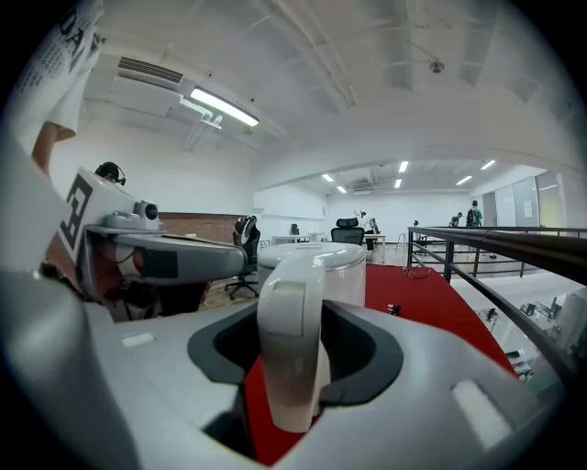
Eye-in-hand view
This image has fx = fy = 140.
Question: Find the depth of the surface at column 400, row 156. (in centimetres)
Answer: 171.7 centimetres

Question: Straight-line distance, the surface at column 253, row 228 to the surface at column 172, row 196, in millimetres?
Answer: 1799 millimetres

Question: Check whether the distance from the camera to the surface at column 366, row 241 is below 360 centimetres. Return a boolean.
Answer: false

